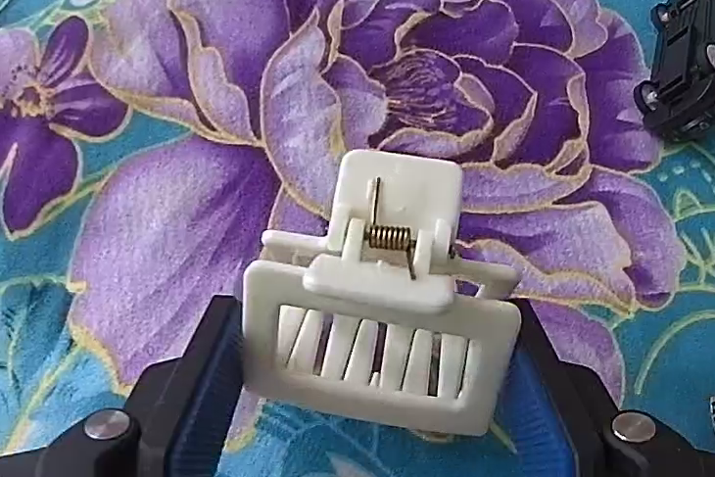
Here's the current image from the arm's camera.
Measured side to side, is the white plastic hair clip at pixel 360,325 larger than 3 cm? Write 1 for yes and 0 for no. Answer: 1
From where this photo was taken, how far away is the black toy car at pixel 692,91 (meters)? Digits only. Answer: 0.16
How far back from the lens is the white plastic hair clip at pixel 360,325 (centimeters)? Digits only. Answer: 11
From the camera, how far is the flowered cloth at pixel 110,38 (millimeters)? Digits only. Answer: 183
